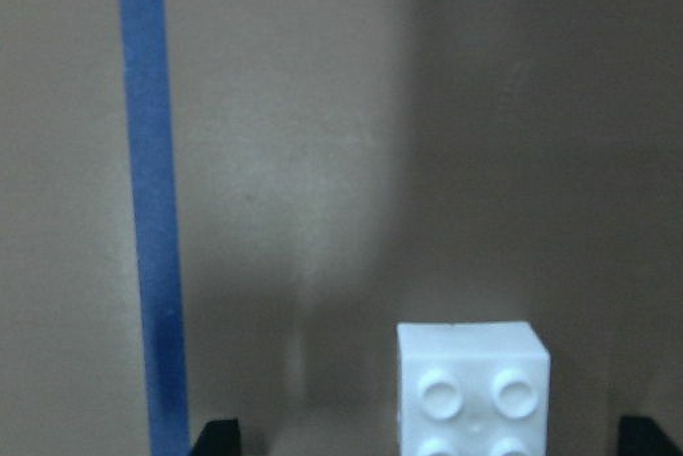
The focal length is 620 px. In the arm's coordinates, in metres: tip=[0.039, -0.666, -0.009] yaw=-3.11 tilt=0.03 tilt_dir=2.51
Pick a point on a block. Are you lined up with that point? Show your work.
Block: pixel (474, 380)
Where the gripper would land: (432, 425)
Gap right in the image ≈ 0.008 m
Gap up in the image ≈ 0.021 m
Image right, in the arm's axes = (cos(yaw), sin(yaw)) = (cos(-3.11), sin(-3.11)) = (-1.000, -0.032)
Image up, in the arm's axes = (-sin(yaw), cos(yaw)) = (0.032, -1.000)
Move = gap right × image right + gap up × image up = 0.008 × (-1.000, -0.032) + 0.021 × (0.032, -1.000) = (-0.007, -0.021) m
New position = tip + move = (0.039, -0.666) + (-0.007, -0.021) = (0.032, -0.687) m
Length of the move = √((-0.007)² + (-0.021)²) = 0.022 m
Lined up (within 0.02 m)? 0.022 ≥ 0.02, so no
